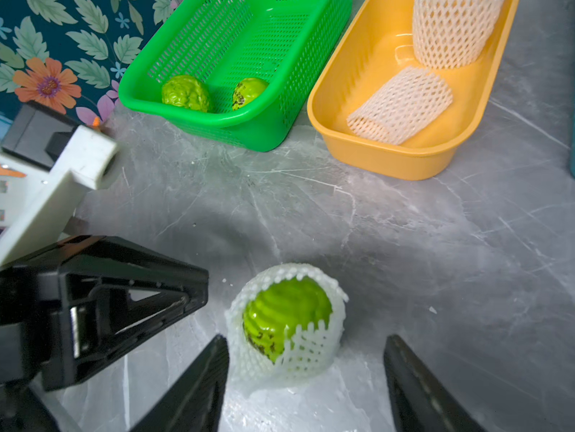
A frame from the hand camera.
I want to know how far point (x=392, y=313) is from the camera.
214 mm.
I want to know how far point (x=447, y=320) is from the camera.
199 mm.
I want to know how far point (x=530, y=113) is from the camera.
241 mm.
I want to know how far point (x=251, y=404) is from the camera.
223 mm.
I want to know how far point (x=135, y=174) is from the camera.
420 mm.
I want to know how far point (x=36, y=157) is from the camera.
134 mm.
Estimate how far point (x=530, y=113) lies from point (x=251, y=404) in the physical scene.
389 mm.
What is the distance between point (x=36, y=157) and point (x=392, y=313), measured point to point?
266 mm.
